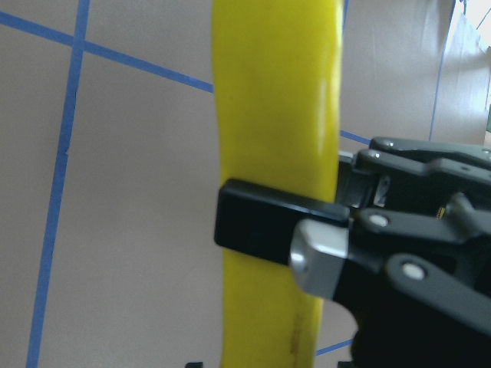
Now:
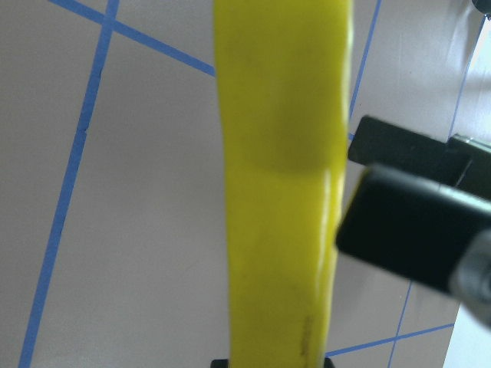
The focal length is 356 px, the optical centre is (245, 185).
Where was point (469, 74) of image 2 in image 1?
[446, 56]
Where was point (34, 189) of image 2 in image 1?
[21, 215]
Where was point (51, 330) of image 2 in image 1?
[52, 352]
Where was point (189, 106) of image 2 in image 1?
[168, 116]
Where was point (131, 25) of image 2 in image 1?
[101, 44]
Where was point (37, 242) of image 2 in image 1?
[29, 266]
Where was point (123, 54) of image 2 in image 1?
[96, 72]
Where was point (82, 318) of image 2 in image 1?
[82, 336]
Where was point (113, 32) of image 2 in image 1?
[84, 52]
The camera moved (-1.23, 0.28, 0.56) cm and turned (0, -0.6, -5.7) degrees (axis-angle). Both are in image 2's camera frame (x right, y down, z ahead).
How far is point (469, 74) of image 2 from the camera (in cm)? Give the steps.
Same point in image 1: (446, 56)
Lens distortion: small
Corrected for the turn = (446, 56) rotated by (0, 0.6, 5.7) degrees = (463, 76)
Parallax in x = 463 - 469 = -6 px, too small to triangulate
Estimated depth ~ 86.3 cm
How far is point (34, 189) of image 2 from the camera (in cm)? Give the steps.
Same point in image 1: (21, 215)
Lens distortion: small
Corrected for the turn = (21, 215) rotated by (0, 0.6, 5.7) degrees = (24, 193)
Parallax in x = 24 - 34 = -10 px
Pixels from centre = 24 - 245 = -221 px
Depth = (focal length * move right - pixels from centre * move ahead) / parallax = (356 * (-1.23) - (-221) * 0.56) / (-10) = (-437.88 - (-123.76)) / (-10) = -314.12 / (-10) = 31.4 cm
